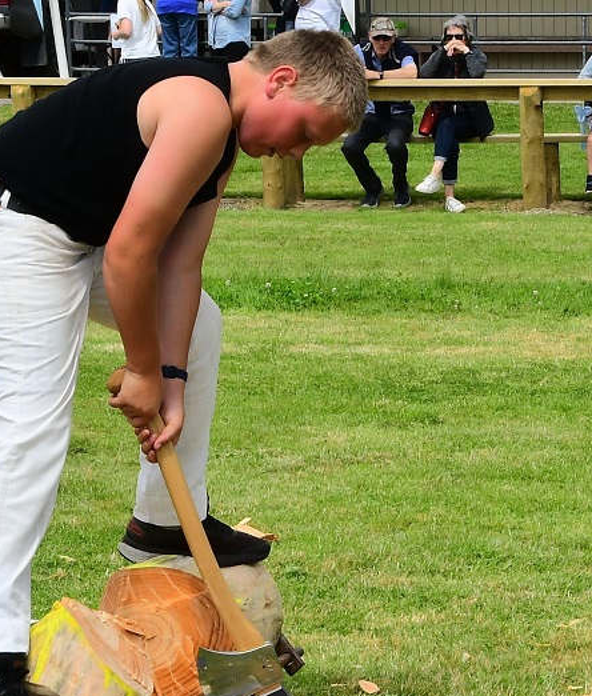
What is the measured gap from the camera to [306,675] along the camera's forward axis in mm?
5280

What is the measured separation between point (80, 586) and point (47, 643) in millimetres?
1845

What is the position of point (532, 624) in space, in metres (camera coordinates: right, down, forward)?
(0.69, 0.81, 5.71)

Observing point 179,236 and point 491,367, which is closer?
point 179,236

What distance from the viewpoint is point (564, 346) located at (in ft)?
34.0

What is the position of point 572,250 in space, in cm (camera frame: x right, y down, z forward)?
(187, -66, 1326)

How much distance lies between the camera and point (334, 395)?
9.33 meters

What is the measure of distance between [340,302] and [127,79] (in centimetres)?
750

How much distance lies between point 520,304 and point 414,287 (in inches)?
31.9

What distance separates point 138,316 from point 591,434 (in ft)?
14.8

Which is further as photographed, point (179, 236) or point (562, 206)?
point (562, 206)

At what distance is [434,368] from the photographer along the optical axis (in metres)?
9.86

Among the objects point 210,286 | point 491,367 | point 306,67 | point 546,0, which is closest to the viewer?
point 306,67

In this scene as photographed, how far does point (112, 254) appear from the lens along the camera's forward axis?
4.12 metres

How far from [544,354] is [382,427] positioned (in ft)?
5.80

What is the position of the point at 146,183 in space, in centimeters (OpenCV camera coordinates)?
(-32, -35, 408)

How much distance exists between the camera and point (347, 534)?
22.4 feet

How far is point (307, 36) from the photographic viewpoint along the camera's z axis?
14.2ft

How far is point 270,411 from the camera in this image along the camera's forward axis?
898cm

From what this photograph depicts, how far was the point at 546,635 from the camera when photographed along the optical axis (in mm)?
5603

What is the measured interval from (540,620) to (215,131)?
2.25m

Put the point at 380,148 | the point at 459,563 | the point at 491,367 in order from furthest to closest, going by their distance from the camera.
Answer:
the point at 380,148, the point at 491,367, the point at 459,563
